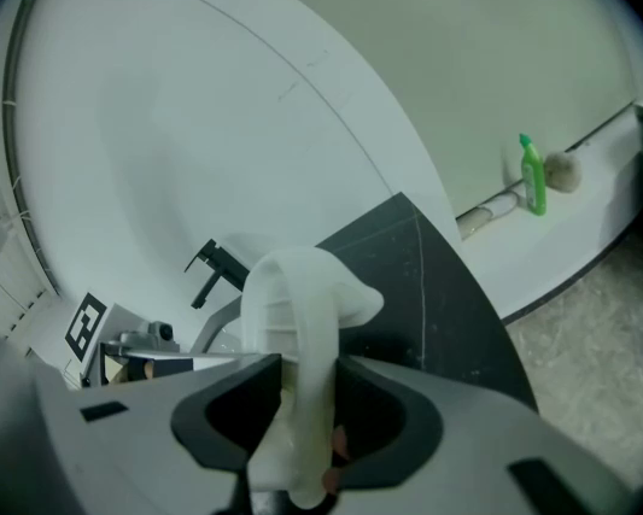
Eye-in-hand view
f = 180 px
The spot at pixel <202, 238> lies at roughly 0.422 meters from the camera.
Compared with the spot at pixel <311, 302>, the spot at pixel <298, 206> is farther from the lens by 0.261 meters.
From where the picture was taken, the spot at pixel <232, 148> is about 0.297 meters away.
